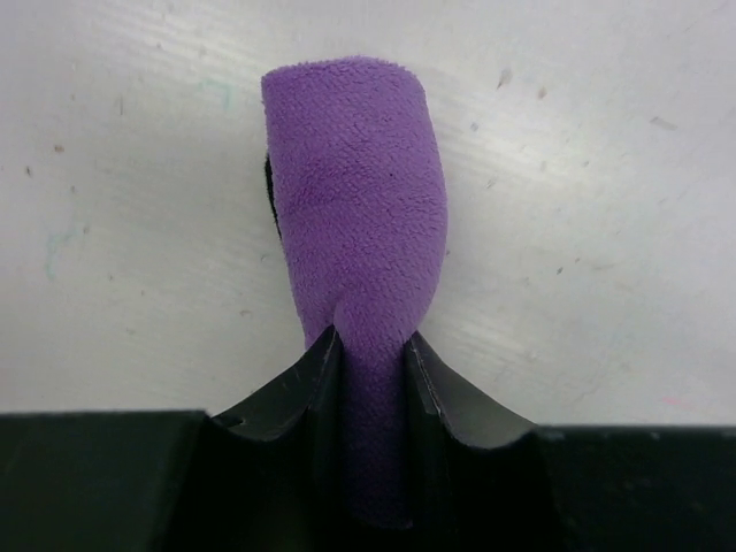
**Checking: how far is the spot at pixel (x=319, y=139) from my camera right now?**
0.140m or so.

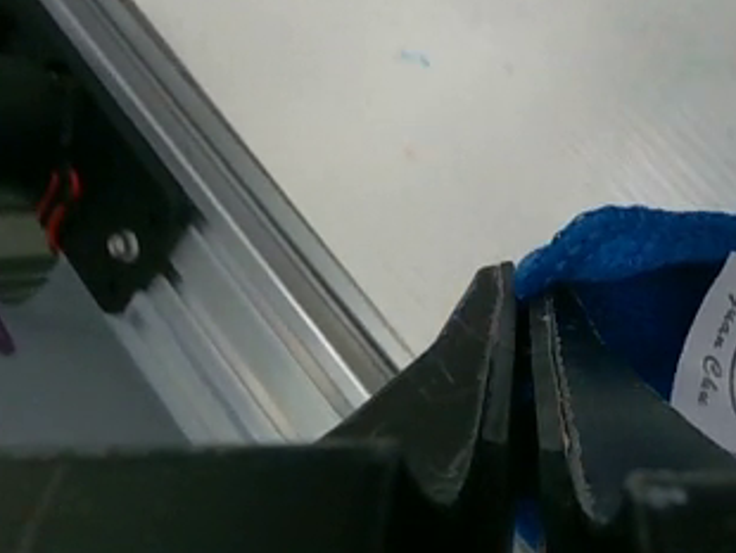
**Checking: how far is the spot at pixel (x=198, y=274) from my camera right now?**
0.426m or so.

